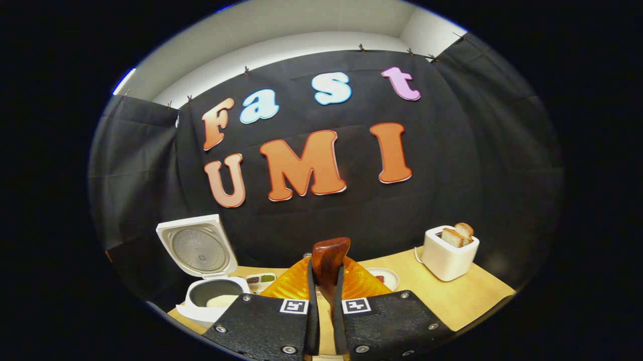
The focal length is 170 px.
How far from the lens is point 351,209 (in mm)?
701

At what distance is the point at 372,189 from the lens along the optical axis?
685mm

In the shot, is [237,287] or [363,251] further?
[363,251]

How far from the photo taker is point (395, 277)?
0.45 meters

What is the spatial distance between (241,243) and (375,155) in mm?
895

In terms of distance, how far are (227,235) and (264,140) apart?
664mm

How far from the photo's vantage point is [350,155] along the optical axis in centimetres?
68.3

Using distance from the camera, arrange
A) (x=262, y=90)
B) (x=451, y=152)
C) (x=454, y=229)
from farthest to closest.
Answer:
(x=262, y=90)
(x=451, y=152)
(x=454, y=229)

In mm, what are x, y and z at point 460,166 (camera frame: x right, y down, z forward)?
(727, -109, 612)

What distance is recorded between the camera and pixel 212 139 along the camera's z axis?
0.76 metres

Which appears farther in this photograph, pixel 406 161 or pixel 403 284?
pixel 406 161

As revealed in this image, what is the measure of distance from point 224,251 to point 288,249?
42.3cm

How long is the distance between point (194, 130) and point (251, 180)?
0.66 metres

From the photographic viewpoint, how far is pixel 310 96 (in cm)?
68.3

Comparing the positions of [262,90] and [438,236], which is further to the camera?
[262,90]

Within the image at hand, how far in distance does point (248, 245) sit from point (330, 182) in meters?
0.62

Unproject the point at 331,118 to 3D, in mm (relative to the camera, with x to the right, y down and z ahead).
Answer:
(39, -347, 679)

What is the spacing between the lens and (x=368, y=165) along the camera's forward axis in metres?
0.68

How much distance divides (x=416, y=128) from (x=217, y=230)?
3.022 feet

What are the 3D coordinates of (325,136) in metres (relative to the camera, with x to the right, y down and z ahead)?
(0.009, -0.244, 0.683)

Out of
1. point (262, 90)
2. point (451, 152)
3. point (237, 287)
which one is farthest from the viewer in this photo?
point (262, 90)

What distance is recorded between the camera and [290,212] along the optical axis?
0.74 meters

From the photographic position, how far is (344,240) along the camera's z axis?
0.369ft
